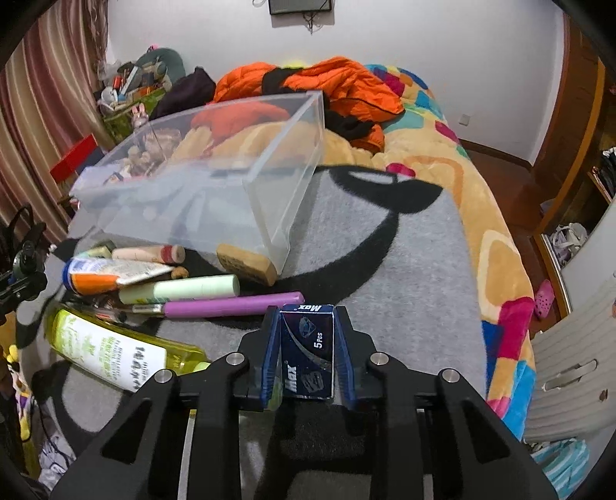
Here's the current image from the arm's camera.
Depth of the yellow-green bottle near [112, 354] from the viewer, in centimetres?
Around 10.0 centimetres
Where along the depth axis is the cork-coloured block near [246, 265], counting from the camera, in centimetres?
Around 14.4 centimetres
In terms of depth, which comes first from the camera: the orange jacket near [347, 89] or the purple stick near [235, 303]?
The purple stick
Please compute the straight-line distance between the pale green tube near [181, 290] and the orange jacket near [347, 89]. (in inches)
Around 27.5 inches
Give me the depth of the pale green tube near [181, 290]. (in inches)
Around 5.8 inches
